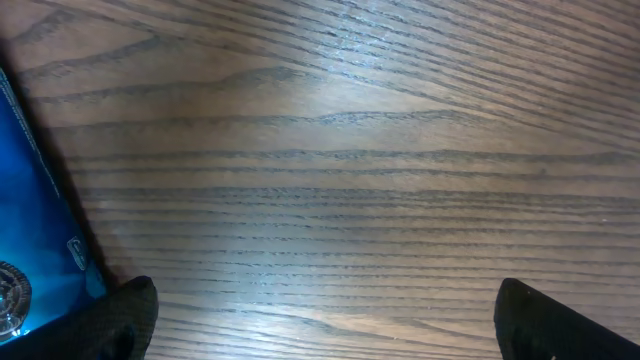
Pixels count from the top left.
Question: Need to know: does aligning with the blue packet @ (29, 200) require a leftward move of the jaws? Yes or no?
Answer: yes

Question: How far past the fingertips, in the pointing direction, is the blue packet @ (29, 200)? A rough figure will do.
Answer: 0.03 meters

